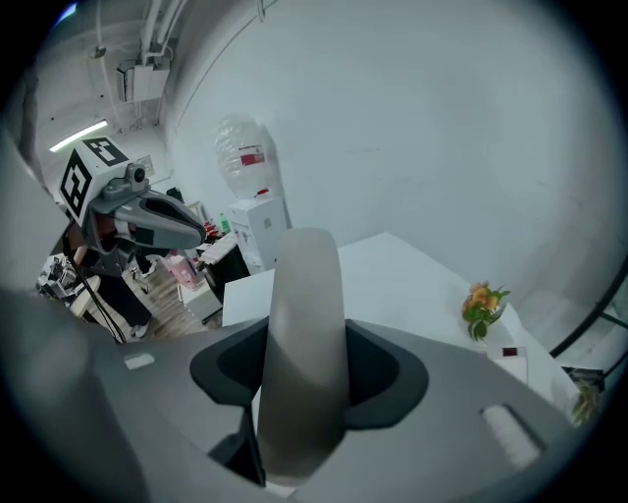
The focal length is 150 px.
Prompt: How far away does the spot at pixel (378, 128) sit from the point where this was shot? Answer in a sentence.
Response: Its depth is about 45.4cm.

Prompt: How far away does the spot at pixel (316, 376) sit from the point where this was shot? Answer in a sentence.
Response: Its depth is about 6.3cm.

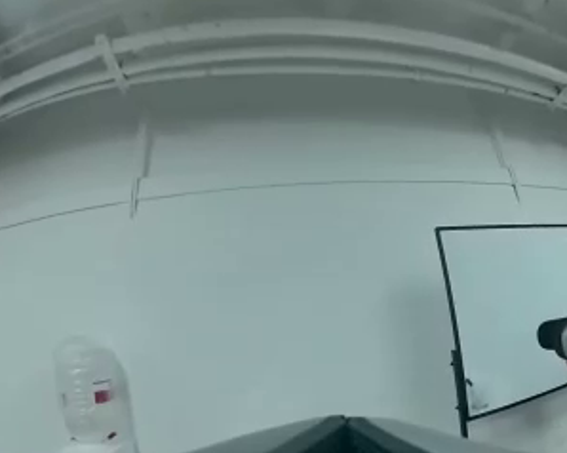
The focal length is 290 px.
Prompt: How far away does the spot at pixel (229, 311) sit from the point where this was shot? Answer in a sentence.
Response: Its depth is about 141.2cm.

Prompt: How far away does the spot at pixel (404, 303) sit from the point where this was shot? Answer in a sentence.
Response: Its depth is about 136.7cm.

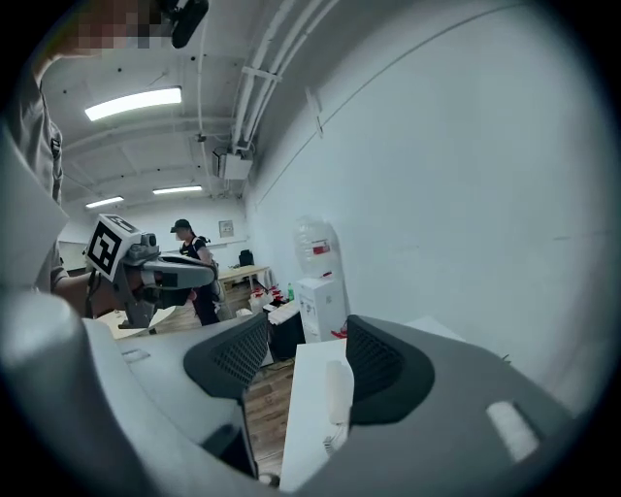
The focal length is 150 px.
Prompt: How far away does the spot at pixel (411, 295) sit from the point where this was shot? Answer in a sentence.
Response: Its depth is about 68.0cm.

Prompt: How far away does the spot at pixel (217, 159) sit from the point where this was shot? Answer in a sentence.
Response: Its depth is about 222.0cm.

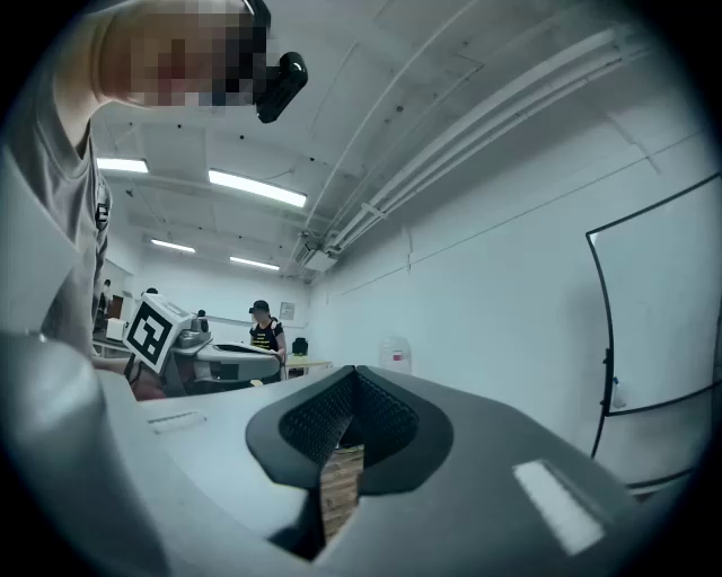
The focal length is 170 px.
Prompt: How far away does the spot at pixel (406, 309) sit from the point where this was shot? Answer in a sentence.
Response: Its depth is about 191.0cm.

Prompt: How far away does the spot at pixel (384, 284) sit from the point where this was shot? Answer in a sentence.
Response: Its depth is about 236.7cm.

